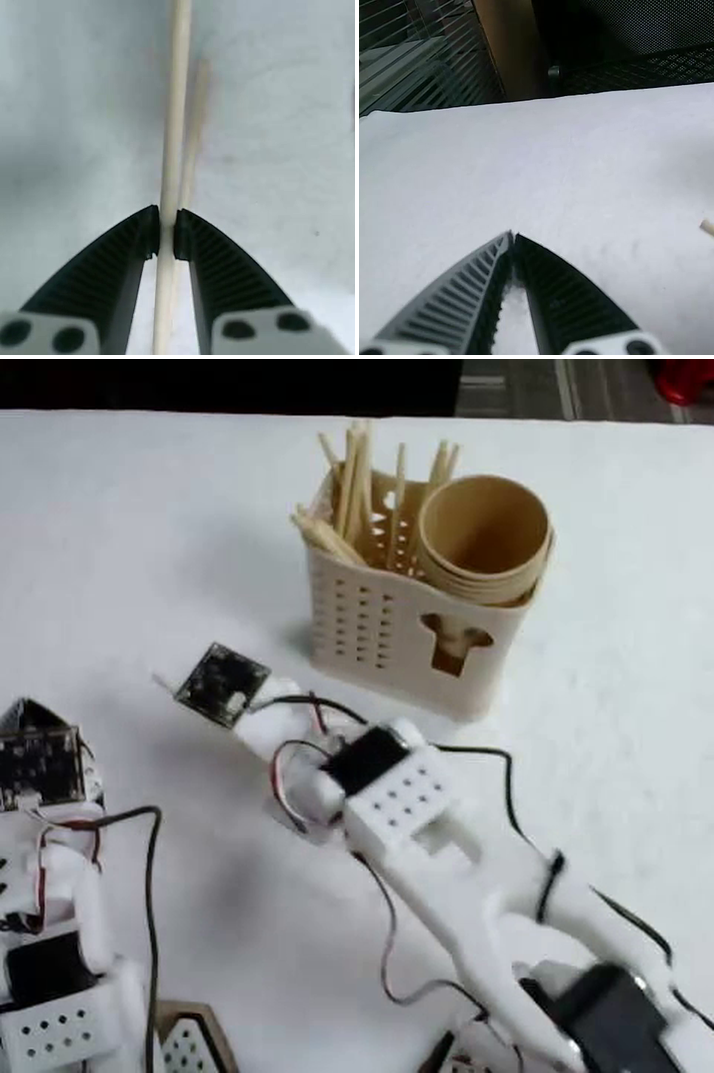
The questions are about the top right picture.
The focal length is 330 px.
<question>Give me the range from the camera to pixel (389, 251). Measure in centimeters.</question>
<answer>About 31.8 cm</answer>
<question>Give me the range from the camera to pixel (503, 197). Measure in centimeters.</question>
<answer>About 34.0 cm</answer>
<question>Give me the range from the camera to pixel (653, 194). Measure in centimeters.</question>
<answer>About 29.6 cm</answer>
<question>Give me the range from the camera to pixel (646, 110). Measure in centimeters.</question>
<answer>About 40.7 cm</answer>
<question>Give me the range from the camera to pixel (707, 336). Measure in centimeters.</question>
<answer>About 19.6 cm</answer>
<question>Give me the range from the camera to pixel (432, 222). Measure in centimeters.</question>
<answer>About 33.7 cm</answer>
